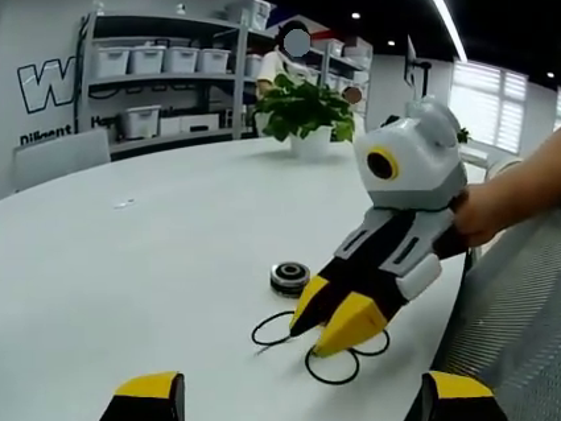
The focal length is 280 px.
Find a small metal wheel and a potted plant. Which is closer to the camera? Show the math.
Small metal wheel: pixel (291, 276), depth ~ 28.5 cm
Potted plant: pixel (301, 112), depth ~ 85.4 cm
Comparison: 28.5 < 85.4
Closer: small metal wheel
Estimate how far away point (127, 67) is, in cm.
142.2
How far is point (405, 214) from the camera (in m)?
0.212
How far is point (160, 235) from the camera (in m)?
0.373
